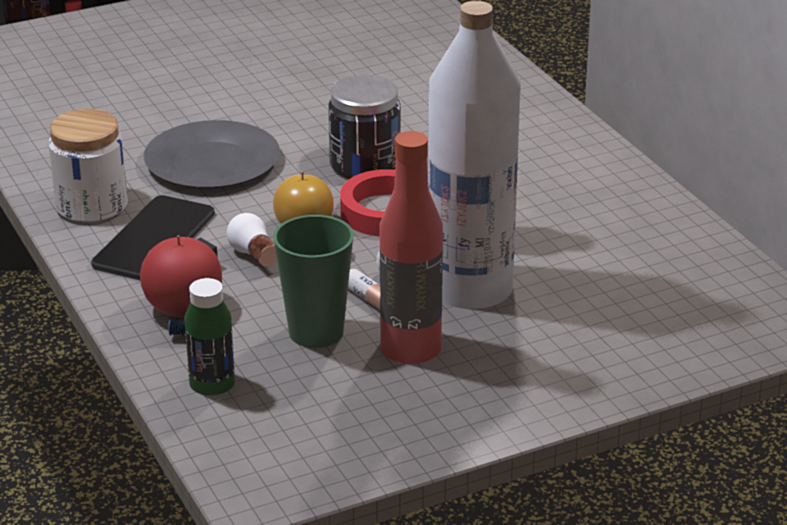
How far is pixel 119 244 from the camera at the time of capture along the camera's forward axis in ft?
6.690

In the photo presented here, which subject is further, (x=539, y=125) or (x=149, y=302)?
(x=539, y=125)

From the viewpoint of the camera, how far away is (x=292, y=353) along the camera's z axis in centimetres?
188.5

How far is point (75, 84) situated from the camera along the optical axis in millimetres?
2365

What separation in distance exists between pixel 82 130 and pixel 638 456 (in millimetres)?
1169

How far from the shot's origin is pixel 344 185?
2.111 meters

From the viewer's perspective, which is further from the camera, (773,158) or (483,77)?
(773,158)

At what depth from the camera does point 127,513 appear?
9.126ft

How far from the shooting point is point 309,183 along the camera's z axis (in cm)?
204.6

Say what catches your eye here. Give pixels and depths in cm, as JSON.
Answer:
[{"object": "cup", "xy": [314, 276], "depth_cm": 183.8}, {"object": "plate", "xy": [211, 153], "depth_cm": 221.2}]

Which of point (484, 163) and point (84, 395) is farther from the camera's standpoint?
point (84, 395)

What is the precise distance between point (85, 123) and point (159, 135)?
0.173 meters

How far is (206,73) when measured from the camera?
239.1 cm

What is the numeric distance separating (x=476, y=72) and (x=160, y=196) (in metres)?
0.461

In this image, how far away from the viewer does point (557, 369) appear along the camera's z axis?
1862mm

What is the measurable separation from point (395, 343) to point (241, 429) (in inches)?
7.06

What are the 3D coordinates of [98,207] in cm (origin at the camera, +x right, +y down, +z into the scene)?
(-31.6, -5.8, 207.8)

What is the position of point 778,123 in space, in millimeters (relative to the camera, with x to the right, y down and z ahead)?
(595, -215, 2996)
